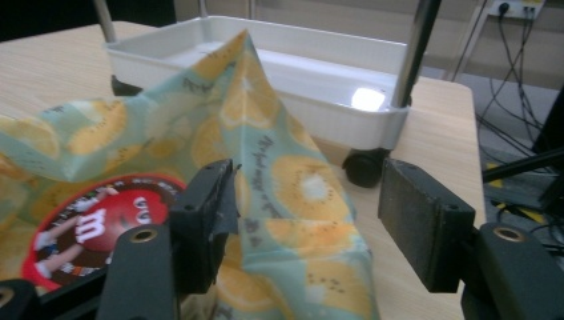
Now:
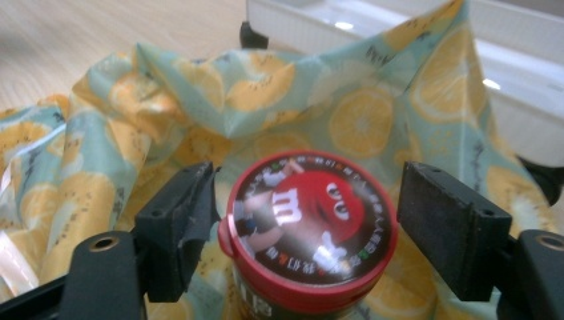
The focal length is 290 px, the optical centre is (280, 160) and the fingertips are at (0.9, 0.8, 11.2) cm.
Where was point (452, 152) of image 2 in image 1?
[238, 149]
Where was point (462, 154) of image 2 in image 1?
[243, 148]
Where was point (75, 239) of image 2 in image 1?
out of view
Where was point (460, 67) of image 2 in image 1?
[242, 83]
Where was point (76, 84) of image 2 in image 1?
out of view
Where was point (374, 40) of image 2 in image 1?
[185, 73]
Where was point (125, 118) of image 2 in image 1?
out of view
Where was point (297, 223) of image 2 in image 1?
[97, 236]
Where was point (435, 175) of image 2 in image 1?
[203, 172]
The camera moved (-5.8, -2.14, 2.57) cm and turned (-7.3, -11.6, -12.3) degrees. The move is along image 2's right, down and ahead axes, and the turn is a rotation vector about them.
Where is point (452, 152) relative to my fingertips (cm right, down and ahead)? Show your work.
In image 1: (238, 149)
Lens distortion: small
Without the rotation = (238, 149) rotated by (7.3, 11.6, 12.3) degrees = (304, 110)
Disparity in x = 304 − 452 = -148 px
Pixels from centre = 304 − 280 = 24 px
Depth = (focal length × move right − pixels from centre × move ahead) / disparity = (290 × (-5.8) − 24 × 2.57) / (-148) = (-1682 − 61.68) / (-148) = -1743.68 / (-148) = 11.8 cm
Right of the camera = (x − centre x) × depth / focal length = (452 − 280) × 11.8 / 290 = 7.0 cm
Down from the camera = (y − centre y) × depth / focal length = (152 − 160) × 11.8 / 290 = -0.3 cm
Offset = (right, down, depth) − fingertips = (7.0, -0.3, 11.8) − (0.9, 0.8, 11.2) = (6.1, -1.1, 0.6) cm
Between the fingers? no
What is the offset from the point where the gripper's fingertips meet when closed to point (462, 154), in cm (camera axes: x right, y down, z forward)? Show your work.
In image 1: (243, 148)
Lens distortion: small
Without the rotation = (243, 148) rotated by (7.3, 11.6, 12.3) degrees = (309, 109)
Disparity in x = 309 − 462 = -153 px
Pixels from centre = 309 − 280 = 29 px
Depth = (focal length × move right − pixels from centre × move ahead) / disparity = (290 × (-5.8) − 29 × 2.57) / (-153) = (-1682 − 74.53) / (-153) = -1756.53 / (-153) = 11.5 cm
Right of the camera = (x − centre x) × depth / focal length = (462 − 280) × 11.5 / 290 = 7.2 cm
Down from the camera = (y − centre y) × depth / focal length = (154 − 160) × 11.5 / 290 = -0.2 cm
Offset = (right, down, depth) − fingertips = (7.2, -0.2, 11.5) − (0.9, 0.8, 11.2) = (6.3, -1.0, 0.3) cm
Between the fingers? no
